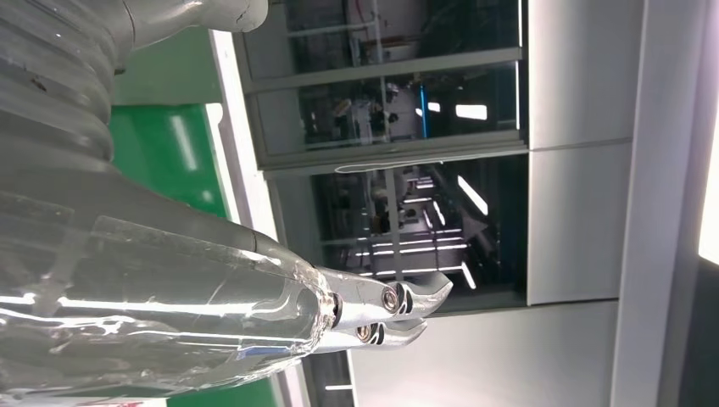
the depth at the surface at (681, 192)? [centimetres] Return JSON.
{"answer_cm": 264.6}
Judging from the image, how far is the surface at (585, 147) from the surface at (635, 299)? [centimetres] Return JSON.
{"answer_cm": 132.4}
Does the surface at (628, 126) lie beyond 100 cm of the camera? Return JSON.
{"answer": true}
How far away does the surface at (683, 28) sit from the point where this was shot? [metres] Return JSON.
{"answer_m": 2.373}
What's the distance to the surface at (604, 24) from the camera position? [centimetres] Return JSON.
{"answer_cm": 248.6}
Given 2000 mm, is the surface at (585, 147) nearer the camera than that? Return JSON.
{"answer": false}
